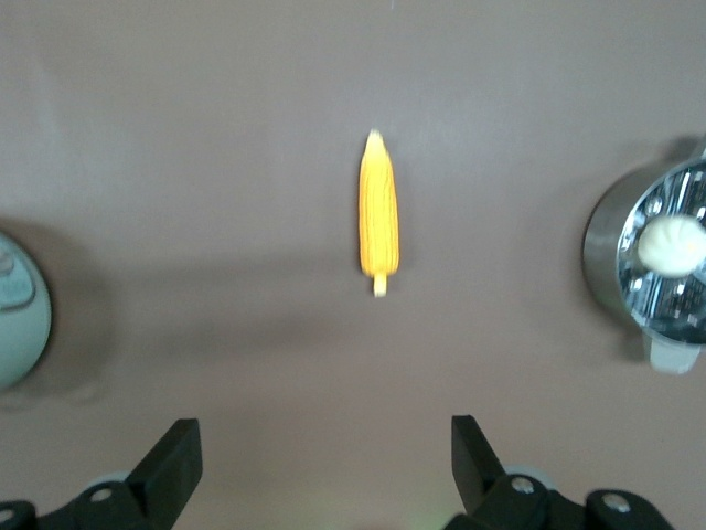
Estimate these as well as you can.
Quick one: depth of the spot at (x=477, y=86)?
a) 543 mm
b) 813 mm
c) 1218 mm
a

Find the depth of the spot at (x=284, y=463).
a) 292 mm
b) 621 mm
b

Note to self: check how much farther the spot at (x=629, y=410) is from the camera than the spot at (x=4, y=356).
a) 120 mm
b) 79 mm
a

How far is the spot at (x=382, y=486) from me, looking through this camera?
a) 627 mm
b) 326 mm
a

